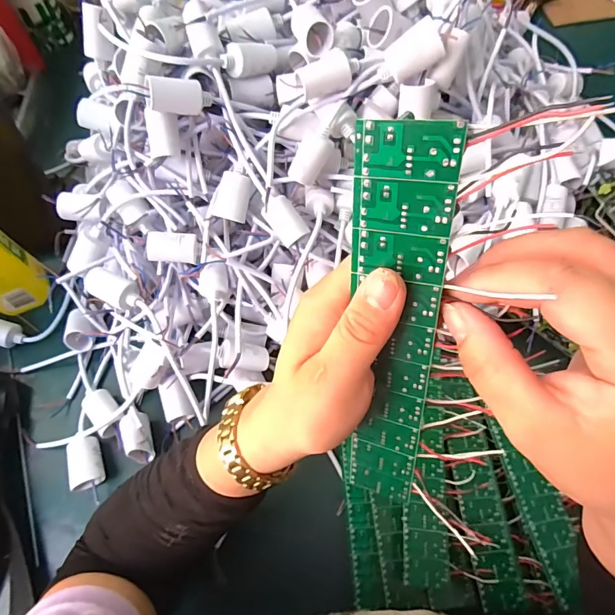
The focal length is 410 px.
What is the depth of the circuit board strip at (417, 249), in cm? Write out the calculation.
Edges: (412, 119), (389, 498)
True size ≈ 17.6 cm
Size in the image = √((412 − 389)² + (498 − 119)²) = 380 px
Depth = focal length × true size ÷ size in the image = 410 × 17.6 ÷ 380 = 19.0 cm
